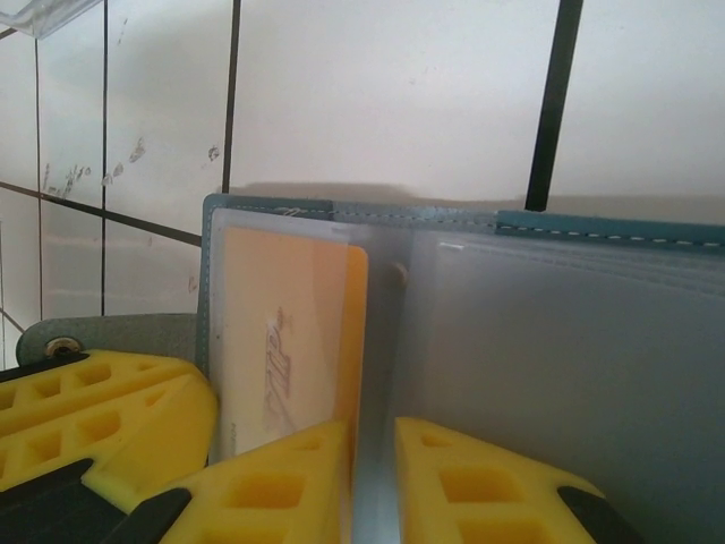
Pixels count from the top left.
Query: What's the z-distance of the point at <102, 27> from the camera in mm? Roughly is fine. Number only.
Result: 197
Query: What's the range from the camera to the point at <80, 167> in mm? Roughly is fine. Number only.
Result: 225
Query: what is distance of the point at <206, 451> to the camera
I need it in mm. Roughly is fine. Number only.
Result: 126
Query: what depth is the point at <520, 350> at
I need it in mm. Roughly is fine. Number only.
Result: 75
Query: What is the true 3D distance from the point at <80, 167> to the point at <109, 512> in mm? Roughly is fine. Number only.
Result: 188
